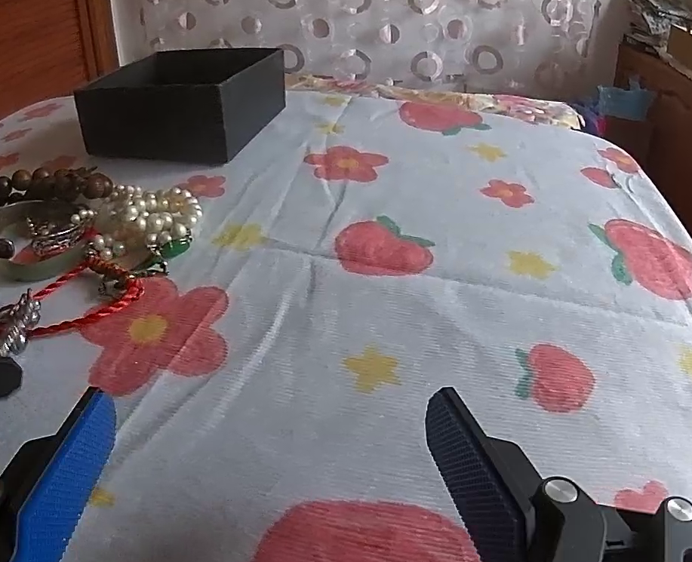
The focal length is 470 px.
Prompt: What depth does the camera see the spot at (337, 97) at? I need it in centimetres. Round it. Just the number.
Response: 43

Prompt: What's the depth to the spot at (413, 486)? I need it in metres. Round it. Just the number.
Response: 0.13

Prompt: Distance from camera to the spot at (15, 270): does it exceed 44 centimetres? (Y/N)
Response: N

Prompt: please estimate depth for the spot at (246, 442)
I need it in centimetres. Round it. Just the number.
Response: 14

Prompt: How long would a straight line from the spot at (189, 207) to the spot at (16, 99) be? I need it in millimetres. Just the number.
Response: 1083

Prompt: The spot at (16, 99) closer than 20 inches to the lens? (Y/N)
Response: N

